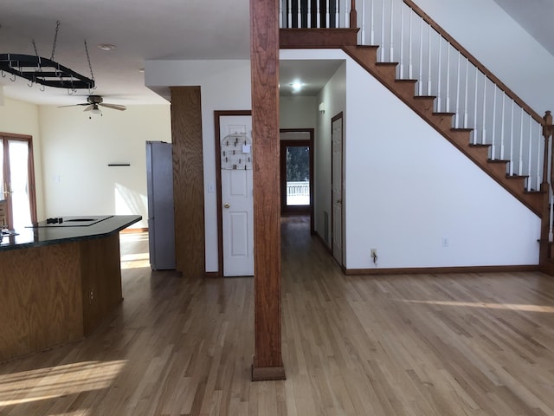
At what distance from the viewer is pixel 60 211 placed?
916 centimetres

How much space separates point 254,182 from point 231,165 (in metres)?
2.72

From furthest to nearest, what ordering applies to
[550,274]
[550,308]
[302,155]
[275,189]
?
1. [302,155]
2. [550,274]
3. [550,308]
4. [275,189]

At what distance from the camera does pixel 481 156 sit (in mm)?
5293

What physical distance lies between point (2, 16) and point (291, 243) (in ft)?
17.3

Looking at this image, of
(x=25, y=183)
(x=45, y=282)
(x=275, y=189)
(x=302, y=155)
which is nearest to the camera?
(x=275, y=189)

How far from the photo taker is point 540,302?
4262mm

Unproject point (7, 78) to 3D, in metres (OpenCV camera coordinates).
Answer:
(-3.77, -1.81, 6.18)

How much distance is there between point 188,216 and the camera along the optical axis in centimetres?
555

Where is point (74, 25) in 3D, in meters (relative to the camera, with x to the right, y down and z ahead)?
(-1.78, -1.59, 3.87)

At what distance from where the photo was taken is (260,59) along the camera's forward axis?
269 centimetres

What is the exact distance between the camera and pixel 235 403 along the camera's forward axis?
257 cm

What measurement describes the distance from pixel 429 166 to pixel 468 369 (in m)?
2.89

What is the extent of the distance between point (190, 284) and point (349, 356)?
8.48ft

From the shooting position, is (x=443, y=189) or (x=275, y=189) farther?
(x=443, y=189)

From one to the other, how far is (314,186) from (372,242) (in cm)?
335

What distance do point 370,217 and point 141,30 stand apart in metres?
3.21

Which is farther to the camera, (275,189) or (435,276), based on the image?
(435,276)

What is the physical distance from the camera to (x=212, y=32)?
4.16m

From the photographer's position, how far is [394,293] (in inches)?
183

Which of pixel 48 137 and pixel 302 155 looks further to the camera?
pixel 302 155

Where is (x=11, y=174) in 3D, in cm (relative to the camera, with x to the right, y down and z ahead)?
(-501, -63, 835)

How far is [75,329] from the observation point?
3520 millimetres
